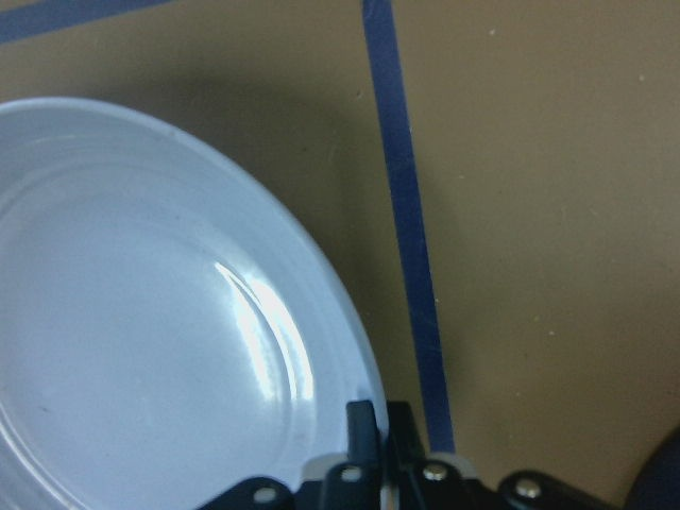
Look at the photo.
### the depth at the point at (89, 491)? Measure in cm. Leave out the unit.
20.0

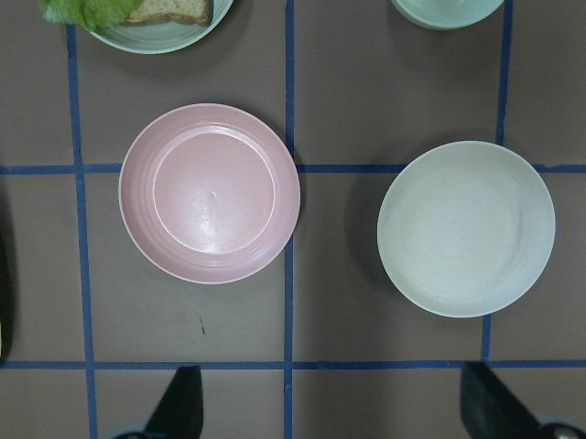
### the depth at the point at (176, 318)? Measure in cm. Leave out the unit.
51.1

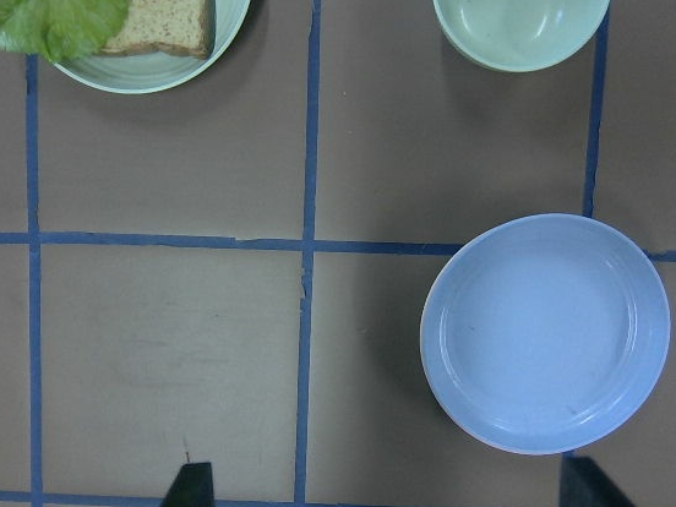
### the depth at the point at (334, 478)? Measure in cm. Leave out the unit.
50.8

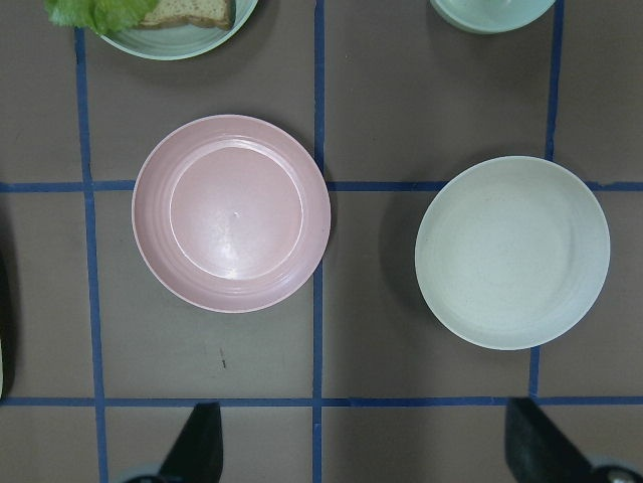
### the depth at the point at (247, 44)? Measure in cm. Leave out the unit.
47.2

